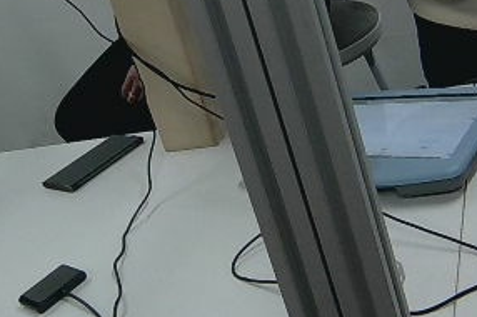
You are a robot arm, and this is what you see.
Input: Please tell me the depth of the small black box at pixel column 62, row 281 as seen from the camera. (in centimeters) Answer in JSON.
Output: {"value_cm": 93.3}
